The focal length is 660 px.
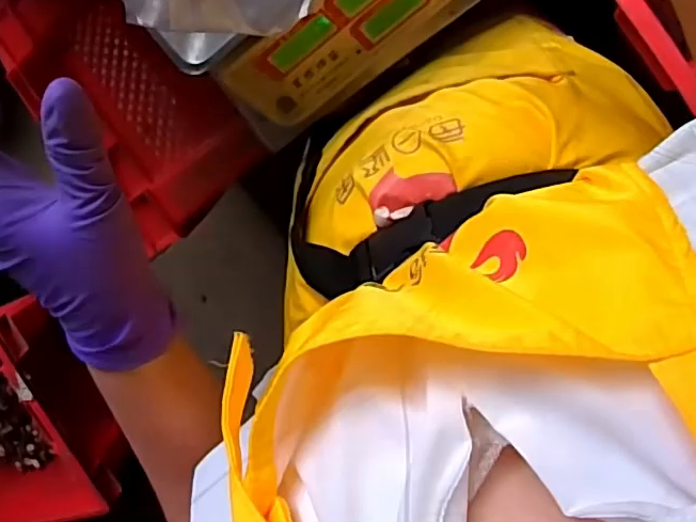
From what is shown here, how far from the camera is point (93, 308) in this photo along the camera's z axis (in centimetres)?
27.1

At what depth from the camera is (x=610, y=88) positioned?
39.6cm

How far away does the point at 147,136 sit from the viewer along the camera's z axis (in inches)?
34.43

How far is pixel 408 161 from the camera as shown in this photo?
36.7cm

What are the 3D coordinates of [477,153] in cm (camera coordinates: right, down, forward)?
(7.3, -5.7, 35.8)

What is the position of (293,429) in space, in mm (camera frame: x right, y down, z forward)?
(-19, 65, 245)

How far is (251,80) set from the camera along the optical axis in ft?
1.692

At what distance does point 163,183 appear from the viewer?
0.873 m

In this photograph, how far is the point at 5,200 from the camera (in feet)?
0.795

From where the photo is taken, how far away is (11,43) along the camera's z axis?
80.9 cm

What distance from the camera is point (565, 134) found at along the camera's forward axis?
1.174ft

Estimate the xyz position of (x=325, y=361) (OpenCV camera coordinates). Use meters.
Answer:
(-0.008, 0.040, 0.257)
